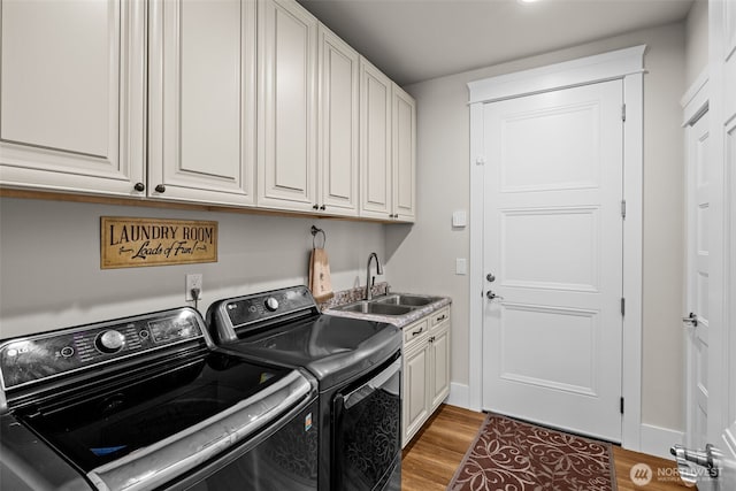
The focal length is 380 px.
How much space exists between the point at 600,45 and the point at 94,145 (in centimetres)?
284

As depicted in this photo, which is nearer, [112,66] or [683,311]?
[112,66]

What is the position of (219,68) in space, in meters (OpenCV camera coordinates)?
(-0.54, -0.64, 1.36)

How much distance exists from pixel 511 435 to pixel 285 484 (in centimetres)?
195

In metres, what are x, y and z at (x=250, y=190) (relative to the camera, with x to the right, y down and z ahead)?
(-0.47, -0.22, 1.50)

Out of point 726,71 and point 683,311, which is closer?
point 726,71

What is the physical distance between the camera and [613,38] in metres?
2.39

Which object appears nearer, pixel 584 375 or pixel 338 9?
pixel 338 9

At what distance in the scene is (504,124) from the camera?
2727mm

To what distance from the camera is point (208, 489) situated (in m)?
0.80

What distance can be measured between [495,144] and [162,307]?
2.37 meters

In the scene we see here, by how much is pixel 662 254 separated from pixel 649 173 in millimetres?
501

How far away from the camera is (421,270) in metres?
3.04

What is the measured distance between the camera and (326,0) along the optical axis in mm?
1994

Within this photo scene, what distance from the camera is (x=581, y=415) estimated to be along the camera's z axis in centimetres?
249

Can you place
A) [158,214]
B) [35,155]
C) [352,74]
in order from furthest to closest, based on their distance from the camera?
[352,74] → [158,214] → [35,155]

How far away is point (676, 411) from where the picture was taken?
2238 millimetres

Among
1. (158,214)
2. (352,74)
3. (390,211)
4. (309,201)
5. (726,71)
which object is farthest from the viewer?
(390,211)

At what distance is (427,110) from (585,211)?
1.39 metres

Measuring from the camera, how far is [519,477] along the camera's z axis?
6.64 feet

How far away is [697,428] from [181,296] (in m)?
2.65

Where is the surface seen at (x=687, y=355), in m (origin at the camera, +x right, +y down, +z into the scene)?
(1.80, 0.62, 2.13)

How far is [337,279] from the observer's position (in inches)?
102
